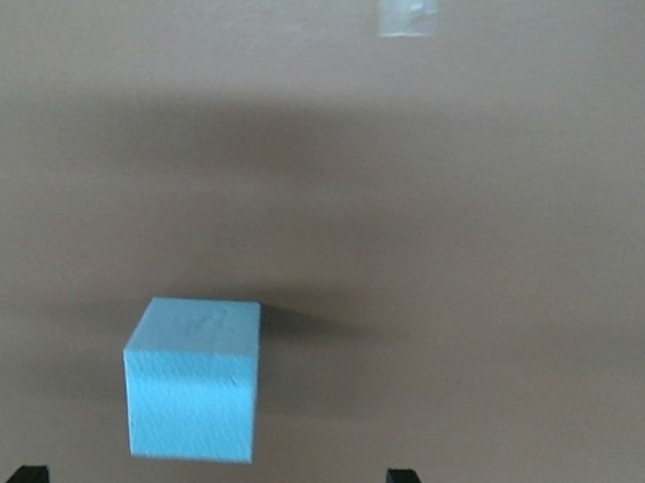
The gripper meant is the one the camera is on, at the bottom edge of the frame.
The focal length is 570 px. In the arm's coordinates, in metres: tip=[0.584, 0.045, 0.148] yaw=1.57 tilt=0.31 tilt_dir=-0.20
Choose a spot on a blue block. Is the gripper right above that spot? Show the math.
Blue block: pixel (194, 379)
Going straight down, the gripper lands at: (253, 269)
Error right in the image ≈ -0.021 m
Error up in the image ≈ -0.020 m
Image right, in the arm's axes = (cos(yaw), sin(yaw)) = (cos(1.57), sin(1.57)) = (0.001, 1.000)
Image up, in the arm's axes = (-sin(yaw), cos(yaw)) = (-1.000, 0.001)
Move = error right · image right + error up · image up = -0.021 · (0.001, 1.000) + (-0.020) · (-1.000, 0.001) = (0.020, -0.021) m
Target = tip + move = (0.584, 0.045) + (0.020, -0.021) = (0.604, 0.024) m
Length of the move = √(0.020² + (-0.021)²) = 0.029 m
Lined up (within 0.02 m)? 0.029 ≥ 0.02, so no
